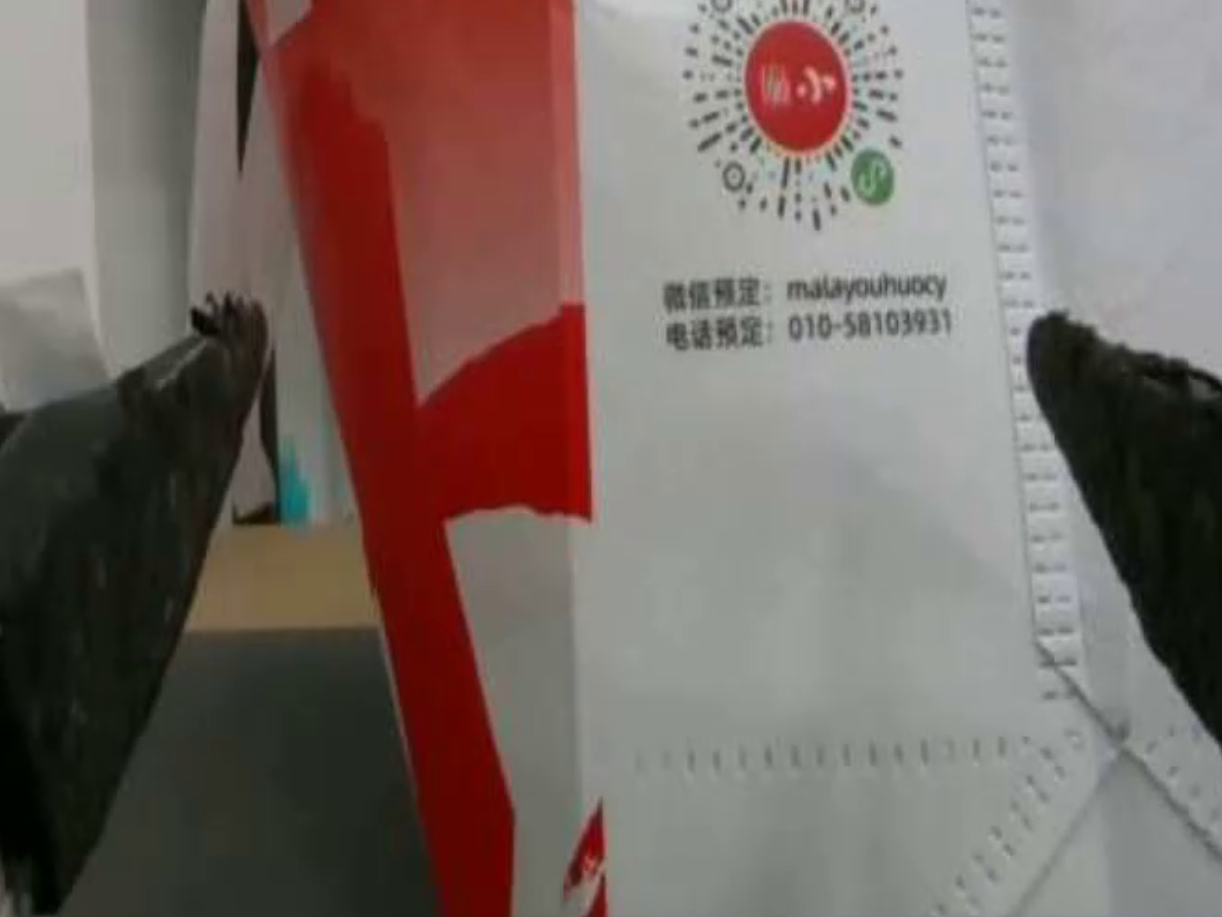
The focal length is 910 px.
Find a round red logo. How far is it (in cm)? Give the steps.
Location: (796, 77)
Endpoints: (744, 86), (849, 86)
Span in pixels = 849 − 744 = 105 px
Real span ≈ 2.2 cm
Distance from the camera = focal length × real span / span in pixels = 910 × 2.2 / 105 = 19.1 cm
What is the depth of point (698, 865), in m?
0.185
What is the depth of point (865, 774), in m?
0.184
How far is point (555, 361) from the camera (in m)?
0.188
